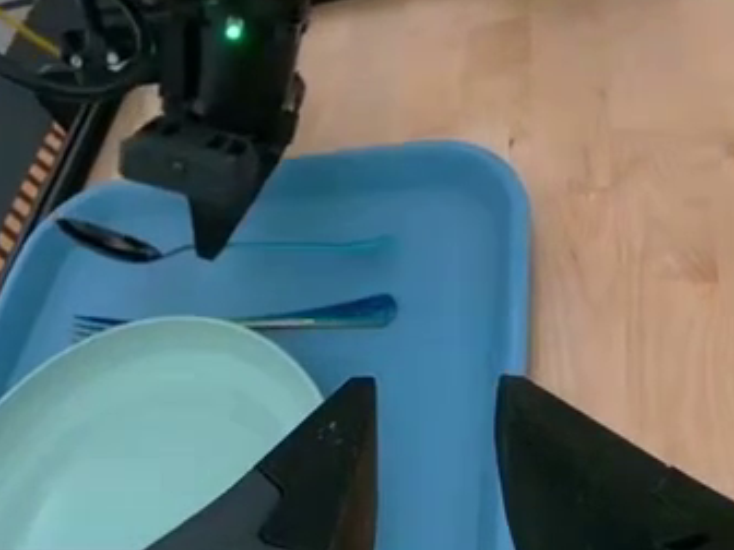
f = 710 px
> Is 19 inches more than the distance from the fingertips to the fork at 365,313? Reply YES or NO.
YES
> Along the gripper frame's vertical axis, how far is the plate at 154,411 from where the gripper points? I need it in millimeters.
The gripper should go 147 millimeters down.
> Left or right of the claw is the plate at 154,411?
It's left for the plate at 154,411.
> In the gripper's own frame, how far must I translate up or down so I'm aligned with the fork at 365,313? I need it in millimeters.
Move 90 millimeters down.
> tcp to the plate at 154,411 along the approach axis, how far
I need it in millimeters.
Something like 266 millimeters.
